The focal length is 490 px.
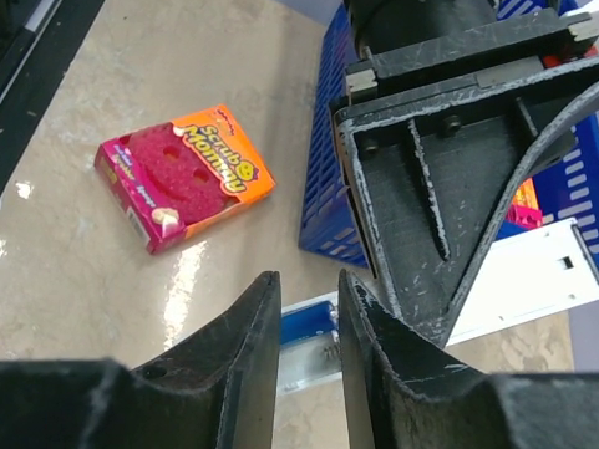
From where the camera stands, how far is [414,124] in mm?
162

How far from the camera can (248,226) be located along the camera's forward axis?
511 mm

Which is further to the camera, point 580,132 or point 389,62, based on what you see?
point 580,132

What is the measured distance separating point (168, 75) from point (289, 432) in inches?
15.41

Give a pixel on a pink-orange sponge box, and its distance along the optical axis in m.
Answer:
[186,172], 0.459 m

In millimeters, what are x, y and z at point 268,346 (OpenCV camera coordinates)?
(-6, 23, 94)

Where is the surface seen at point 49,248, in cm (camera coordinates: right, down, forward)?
(-21.2, 2.0, 42.0)

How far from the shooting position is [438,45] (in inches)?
6.54

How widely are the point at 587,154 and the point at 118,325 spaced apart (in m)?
0.496

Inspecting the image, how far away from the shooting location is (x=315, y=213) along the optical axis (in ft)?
1.626

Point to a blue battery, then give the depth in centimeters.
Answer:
(309, 320), 16.8 centimeters

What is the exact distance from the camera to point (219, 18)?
24.02 inches

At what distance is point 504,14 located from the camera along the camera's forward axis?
62.5cm

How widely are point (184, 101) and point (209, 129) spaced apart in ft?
0.263

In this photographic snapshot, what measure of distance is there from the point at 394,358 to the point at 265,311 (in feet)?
0.117

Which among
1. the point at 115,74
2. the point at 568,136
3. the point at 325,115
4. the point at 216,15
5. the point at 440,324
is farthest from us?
the point at 216,15

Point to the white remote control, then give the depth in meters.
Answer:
[529, 276], 0.165 meters

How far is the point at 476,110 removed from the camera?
0.165 meters

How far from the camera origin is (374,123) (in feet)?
0.529

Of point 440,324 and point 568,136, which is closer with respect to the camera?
point 440,324
